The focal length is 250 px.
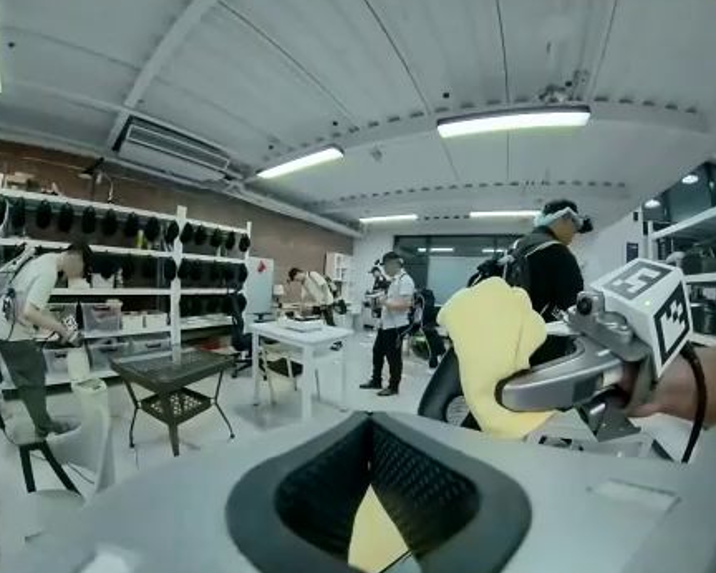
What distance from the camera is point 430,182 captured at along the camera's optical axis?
13.070 feet

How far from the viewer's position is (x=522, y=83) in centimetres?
150.6

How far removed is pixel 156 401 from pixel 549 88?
346.7 centimetres

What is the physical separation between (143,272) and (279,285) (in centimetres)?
268.4

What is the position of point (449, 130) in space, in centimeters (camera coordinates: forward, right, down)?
(185.9, 77.3, -133.2)

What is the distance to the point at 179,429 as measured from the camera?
1.623m

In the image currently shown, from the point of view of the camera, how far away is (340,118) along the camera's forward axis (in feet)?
7.846

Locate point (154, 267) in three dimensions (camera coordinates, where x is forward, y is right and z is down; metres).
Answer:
(2.436, -2.334, -0.226)

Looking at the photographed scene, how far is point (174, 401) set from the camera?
152.0 cm

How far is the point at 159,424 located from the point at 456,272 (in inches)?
226.52

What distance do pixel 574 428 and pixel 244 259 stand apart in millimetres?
3911

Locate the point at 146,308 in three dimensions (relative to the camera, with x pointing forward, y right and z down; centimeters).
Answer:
(246.0, -249.8, 25.7)

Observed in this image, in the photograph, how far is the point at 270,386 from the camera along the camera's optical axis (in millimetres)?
2323

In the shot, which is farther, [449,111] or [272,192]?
[272,192]

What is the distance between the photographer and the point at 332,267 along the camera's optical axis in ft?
17.770

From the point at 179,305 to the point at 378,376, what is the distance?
8.643 ft

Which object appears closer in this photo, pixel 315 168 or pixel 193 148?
pixel 193 148

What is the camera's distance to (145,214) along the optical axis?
2202 millimetres

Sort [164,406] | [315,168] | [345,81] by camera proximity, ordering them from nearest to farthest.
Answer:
[164,406]
[345,81]
[315,168]

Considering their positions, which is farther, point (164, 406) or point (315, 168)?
point (315, 168)

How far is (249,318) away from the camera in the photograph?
3603 millimetres

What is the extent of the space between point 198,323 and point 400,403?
269.5cm

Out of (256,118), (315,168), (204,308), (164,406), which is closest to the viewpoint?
(164,406)
